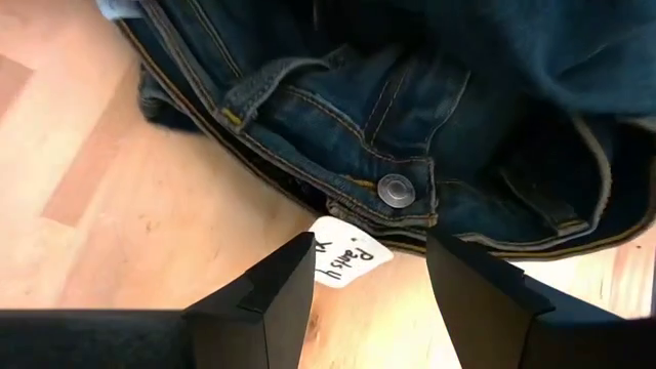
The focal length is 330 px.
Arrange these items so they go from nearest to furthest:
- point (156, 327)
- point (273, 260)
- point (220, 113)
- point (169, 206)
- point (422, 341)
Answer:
point (156, 327)
point (273, 260)
point (220, 113)
point (169, 206)
point (422, 341)

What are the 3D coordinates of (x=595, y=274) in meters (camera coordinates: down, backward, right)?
(0.076, -0.288, 0.232)

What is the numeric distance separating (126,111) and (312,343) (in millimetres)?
156

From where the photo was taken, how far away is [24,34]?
0.152 m

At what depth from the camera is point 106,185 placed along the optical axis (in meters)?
0.156

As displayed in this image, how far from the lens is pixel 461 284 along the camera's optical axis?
76mm

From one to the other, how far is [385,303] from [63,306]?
0.164 meters

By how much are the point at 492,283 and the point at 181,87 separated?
0.471 ft

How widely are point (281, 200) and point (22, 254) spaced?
0.116 meters

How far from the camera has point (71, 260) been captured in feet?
0.477

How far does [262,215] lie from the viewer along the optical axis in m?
0.183

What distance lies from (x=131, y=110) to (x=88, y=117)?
0.061 feet

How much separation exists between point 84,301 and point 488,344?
16.2cm

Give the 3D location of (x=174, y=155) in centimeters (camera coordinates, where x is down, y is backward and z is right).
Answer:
(-1.7, -17.0, -8.1)

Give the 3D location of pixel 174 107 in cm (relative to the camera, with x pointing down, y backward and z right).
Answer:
(-4.2, -17.2, -8.1)

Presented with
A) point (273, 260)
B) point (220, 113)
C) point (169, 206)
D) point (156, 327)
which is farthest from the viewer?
point (169, 206)

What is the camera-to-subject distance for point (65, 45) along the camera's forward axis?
0.158 m

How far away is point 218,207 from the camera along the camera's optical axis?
0.175 metres

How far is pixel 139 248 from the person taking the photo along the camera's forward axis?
0.157 m

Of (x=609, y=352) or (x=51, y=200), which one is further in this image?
(x=51, y=200)

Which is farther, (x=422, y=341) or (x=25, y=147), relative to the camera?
(x=422, y=341)

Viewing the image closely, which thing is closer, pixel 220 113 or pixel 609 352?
pixel 609 352

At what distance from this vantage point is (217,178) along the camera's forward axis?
0.177 m
